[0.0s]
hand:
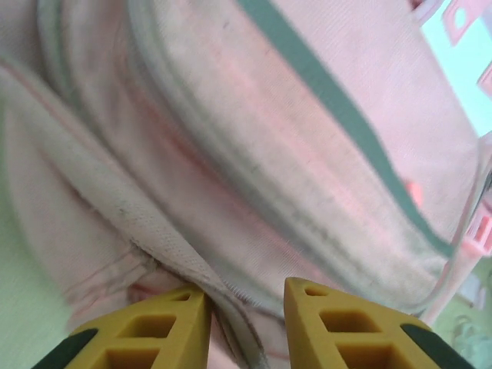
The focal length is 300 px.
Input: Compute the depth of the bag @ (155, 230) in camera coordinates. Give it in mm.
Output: 81
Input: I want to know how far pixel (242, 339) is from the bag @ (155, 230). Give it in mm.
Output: 40
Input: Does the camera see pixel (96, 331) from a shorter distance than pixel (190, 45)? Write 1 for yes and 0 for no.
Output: 1
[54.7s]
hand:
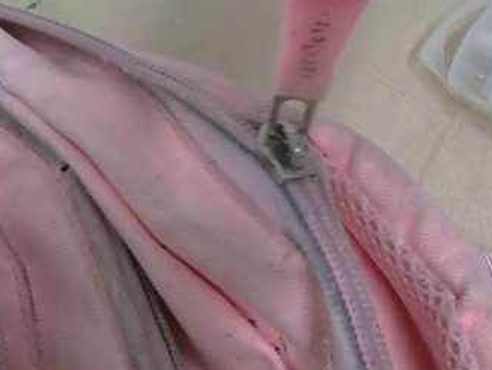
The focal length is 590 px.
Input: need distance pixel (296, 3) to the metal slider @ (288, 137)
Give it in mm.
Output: 32
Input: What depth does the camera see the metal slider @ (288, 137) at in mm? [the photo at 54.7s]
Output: 117
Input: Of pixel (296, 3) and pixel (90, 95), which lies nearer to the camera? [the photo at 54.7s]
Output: pixel (296, 3)
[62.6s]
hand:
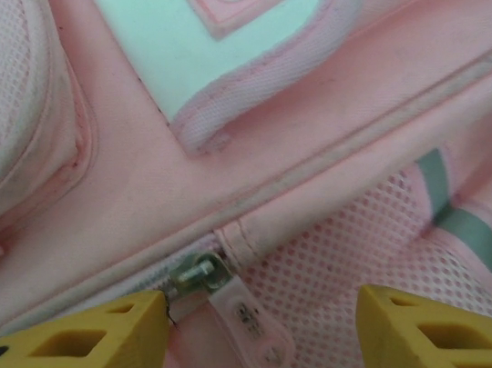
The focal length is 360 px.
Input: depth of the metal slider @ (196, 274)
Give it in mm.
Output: 95
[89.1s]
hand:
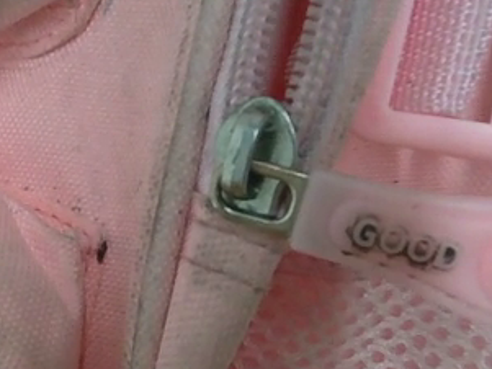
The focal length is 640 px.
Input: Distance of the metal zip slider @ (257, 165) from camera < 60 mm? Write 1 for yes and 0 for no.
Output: 0
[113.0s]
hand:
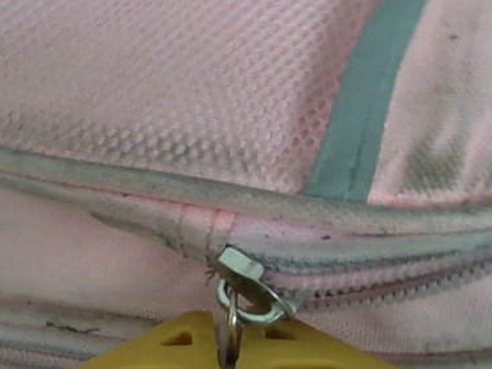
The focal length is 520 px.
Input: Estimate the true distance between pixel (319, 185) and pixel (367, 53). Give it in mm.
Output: 25
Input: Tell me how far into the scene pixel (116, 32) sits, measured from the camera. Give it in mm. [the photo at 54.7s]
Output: 243
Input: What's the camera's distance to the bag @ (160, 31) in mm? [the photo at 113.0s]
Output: 91
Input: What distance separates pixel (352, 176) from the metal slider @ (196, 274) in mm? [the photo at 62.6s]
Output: 51
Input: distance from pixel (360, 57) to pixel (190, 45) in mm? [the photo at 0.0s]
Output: 84
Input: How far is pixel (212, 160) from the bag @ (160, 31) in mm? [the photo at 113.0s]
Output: 26
